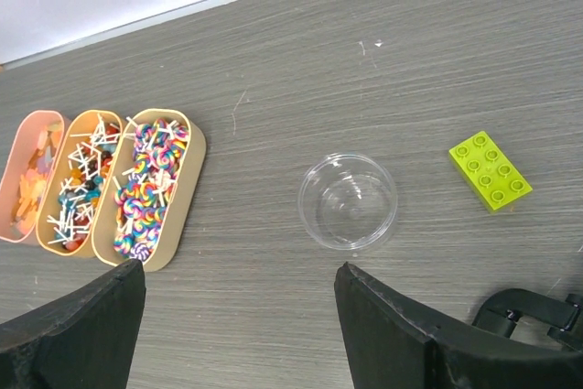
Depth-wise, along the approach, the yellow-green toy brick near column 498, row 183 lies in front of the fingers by 14.9 centimetres.
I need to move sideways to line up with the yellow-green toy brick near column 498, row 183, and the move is 20.9 centimetres to the right.
